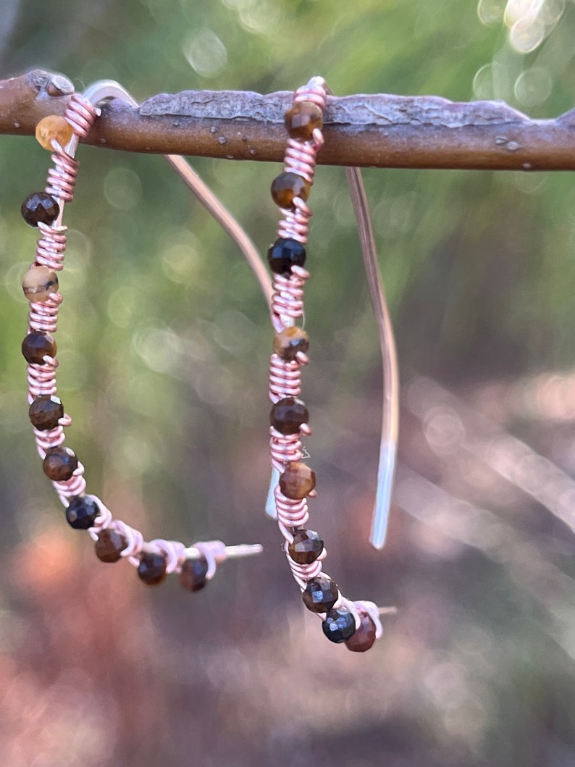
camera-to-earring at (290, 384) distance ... 3.1 inches.
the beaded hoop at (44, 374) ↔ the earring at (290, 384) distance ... 0.8 inches.
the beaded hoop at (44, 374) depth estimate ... 3.4 inches.
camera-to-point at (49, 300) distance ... 3.3 inches.
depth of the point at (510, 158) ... 2.9 inches.
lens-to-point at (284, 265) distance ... 3.0 inches.
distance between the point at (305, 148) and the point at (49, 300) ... 0.9 inches.
